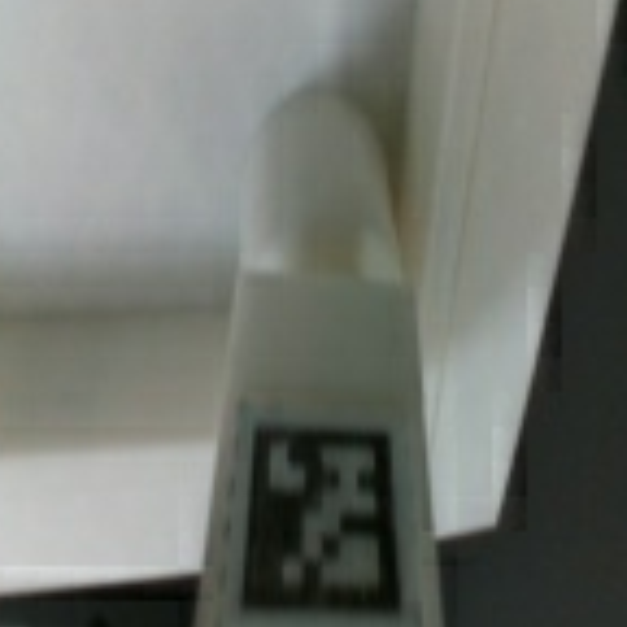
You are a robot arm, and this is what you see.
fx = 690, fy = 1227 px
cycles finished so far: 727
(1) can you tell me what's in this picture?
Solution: it's a blurry close-up of a pale finger with a black and white square marker on it, over the corner of a white object with raised edges, with a dark area beyond.
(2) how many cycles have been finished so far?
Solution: 727 cycles have been finished so far.
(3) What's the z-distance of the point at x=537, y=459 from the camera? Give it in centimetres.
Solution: 20.2
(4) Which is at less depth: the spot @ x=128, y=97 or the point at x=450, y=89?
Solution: point at x=450, y=89
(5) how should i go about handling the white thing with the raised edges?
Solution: go slowly and hold it gently by an edge so you don't bump or scuff it.
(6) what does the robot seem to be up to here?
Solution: it seems to be reaching a gripper finger into the corner of a white, raised-edge object, though the exact task isn't clear.
